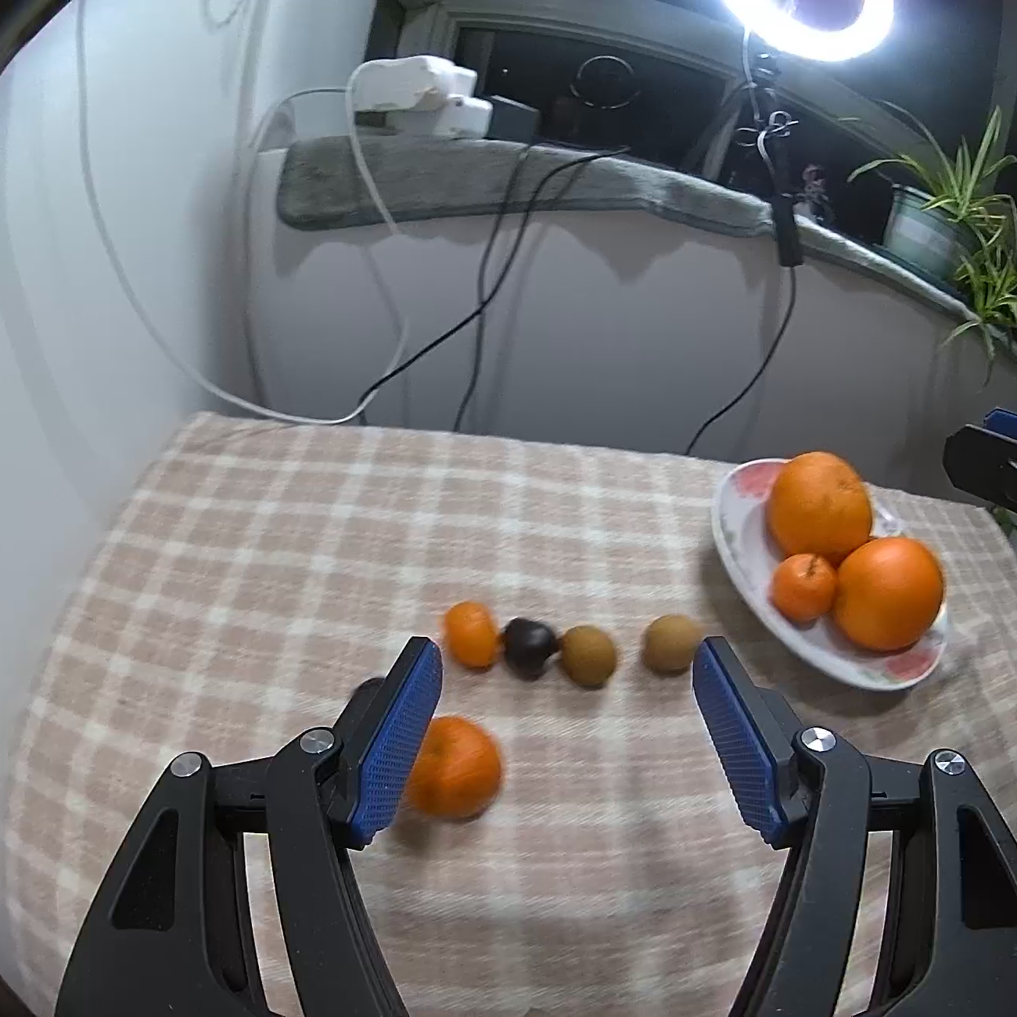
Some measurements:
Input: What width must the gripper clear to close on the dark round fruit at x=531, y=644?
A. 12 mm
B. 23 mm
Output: B
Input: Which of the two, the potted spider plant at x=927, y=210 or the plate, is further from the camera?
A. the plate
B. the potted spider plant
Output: B
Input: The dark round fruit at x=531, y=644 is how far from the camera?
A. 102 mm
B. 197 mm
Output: B
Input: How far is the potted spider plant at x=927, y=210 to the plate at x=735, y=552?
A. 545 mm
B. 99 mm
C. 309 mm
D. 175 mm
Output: A
